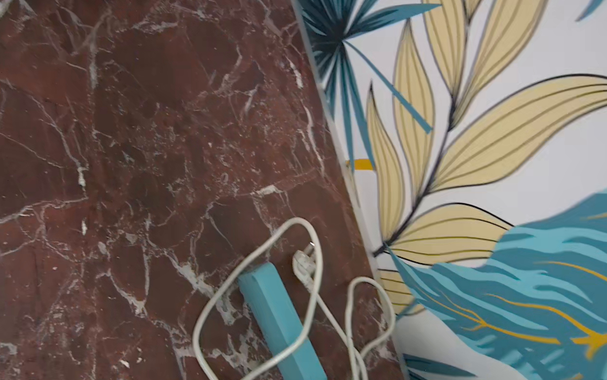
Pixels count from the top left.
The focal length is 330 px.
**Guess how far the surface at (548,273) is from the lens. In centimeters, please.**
42.7 cm

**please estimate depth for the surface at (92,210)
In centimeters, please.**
33.7 cm

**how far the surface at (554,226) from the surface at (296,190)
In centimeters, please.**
32.0 cm

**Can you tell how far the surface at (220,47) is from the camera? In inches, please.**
20.0 in

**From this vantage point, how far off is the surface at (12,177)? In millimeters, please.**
301 mm

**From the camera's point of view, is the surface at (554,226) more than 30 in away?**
no

